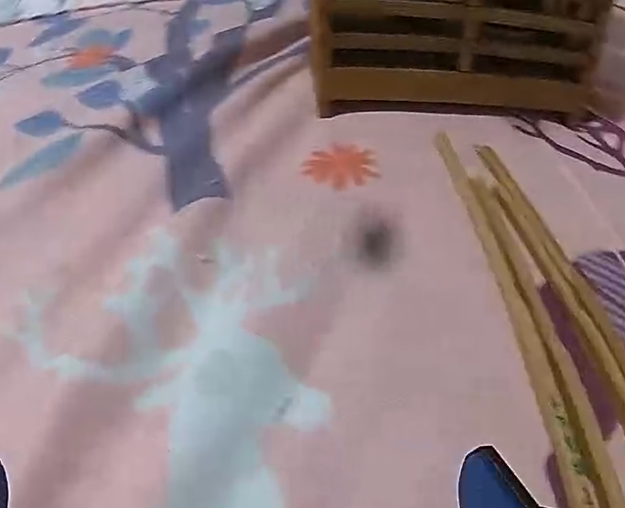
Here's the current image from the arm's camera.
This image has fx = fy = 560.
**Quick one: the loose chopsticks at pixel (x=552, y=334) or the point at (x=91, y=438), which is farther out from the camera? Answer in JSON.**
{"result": "loose chopsticks at pixel (x=552, y=334)"}

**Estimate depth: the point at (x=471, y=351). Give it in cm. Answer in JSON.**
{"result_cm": 17.0}

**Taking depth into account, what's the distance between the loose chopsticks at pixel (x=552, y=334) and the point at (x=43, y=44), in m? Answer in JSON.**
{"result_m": 0.332}

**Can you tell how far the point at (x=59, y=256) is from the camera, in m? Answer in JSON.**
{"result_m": 0.187}

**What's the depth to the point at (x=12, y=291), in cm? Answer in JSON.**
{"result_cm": 17.5}

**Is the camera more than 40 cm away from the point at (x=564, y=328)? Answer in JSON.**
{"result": false}

